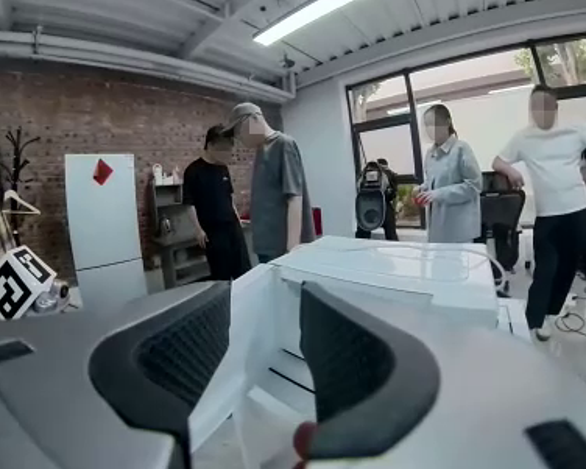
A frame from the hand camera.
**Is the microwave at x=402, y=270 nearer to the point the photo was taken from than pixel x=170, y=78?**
Yes

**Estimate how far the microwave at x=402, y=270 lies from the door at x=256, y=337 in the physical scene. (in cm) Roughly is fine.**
36 centimeters

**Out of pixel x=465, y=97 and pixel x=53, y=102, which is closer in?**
Pixel x=53, y=102

